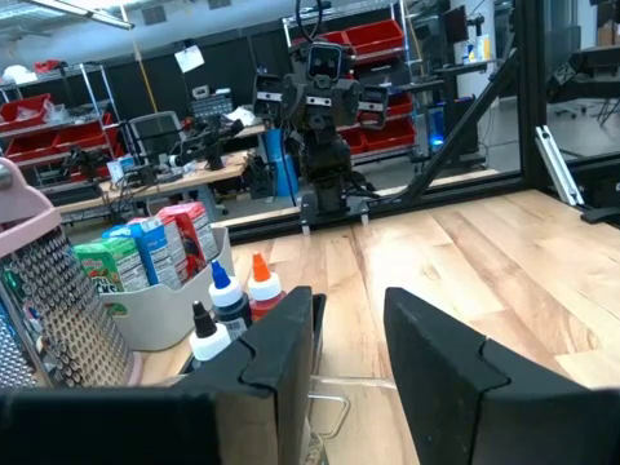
Relative to the gripper, where exactly is the white cap located at (x=212, y=341): left/right, above/below, ahead/behind? Answer: That's 81 millimetres to the left, 115 millimetres down and 155 millimetres forward.
After a 410 millimetres push forward along its pointing axis, is the end effector still shy of the orange-capped bottle located at (x=266, y=292)? Answer: No.
Moving forward 470 millimetres along where it's aimed, does the hand stay short of the blue-capped bottle located at (x=233, y=310)? Answer: No.
Is the blue-capped bottle located at (x=233, y=310) left or right of the gripper, and by how much? Answer: 81 millimetres to the left, approximately.
Based on this wrist cam shot, is the orange-capped bottle located at (x=266, y=292) left of where the TCP is now? Answer: Yes.
